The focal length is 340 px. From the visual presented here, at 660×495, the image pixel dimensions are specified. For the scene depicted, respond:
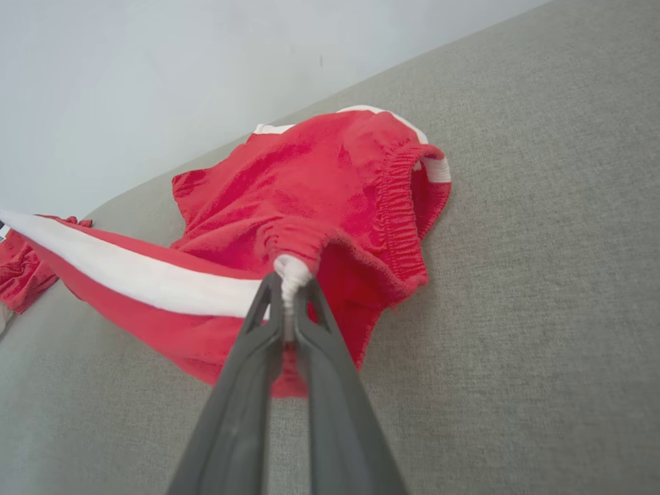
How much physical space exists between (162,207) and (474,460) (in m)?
0.418

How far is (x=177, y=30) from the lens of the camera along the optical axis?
56.9cm

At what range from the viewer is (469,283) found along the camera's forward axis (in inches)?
7.02

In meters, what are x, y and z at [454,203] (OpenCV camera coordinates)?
(0.075, -0.026, 0.213)

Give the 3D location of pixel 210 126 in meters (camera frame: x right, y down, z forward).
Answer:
(-0.242, -0.246, 0.687)

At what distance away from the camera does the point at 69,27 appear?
58.1 centimetres

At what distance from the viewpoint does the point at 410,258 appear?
187 mm

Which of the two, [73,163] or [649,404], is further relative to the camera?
[73,163]

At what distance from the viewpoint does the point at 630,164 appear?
0.601 feet

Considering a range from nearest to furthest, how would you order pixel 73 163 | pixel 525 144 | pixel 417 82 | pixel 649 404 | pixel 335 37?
pixel 649 404, pixel 525 144, pixel 417 82, pixel 335 37, pixel 73 163

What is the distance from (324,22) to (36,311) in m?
0.591

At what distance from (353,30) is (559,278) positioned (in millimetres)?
518

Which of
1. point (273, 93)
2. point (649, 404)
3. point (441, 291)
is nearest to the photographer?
point (649, 404)

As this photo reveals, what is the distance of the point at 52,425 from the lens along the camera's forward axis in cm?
26.2

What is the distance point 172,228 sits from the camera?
0.363 metres

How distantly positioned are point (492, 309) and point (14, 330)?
57.8cm

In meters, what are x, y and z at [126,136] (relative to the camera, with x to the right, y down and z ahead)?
(-0.450, -0.247, 0.731)

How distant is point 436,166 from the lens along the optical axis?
0.218m

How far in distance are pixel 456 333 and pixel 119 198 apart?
60.9 centimetres

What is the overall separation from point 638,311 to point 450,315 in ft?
0.238

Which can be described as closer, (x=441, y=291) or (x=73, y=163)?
(x=441, y=291)

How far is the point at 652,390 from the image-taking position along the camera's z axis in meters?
0.124

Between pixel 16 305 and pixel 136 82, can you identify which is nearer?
pixel 16 305
